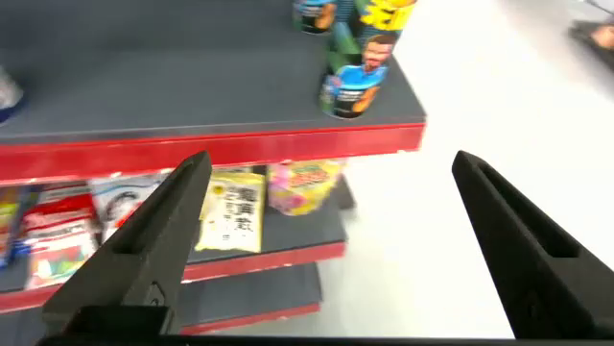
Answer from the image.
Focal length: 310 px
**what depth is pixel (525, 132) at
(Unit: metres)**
Estimated at 1.925 metres.

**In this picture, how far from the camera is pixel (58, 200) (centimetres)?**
Roughly 66.7 centimetres.

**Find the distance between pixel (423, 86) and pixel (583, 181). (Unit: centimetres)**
My estimate is 103.3 centimetres.

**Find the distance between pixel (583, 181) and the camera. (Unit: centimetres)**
The camera is 179.4 centimetres from pixel (583, 181).

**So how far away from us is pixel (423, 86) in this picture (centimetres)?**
195.9 centimetres, roughly.

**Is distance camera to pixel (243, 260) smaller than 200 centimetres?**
Yes

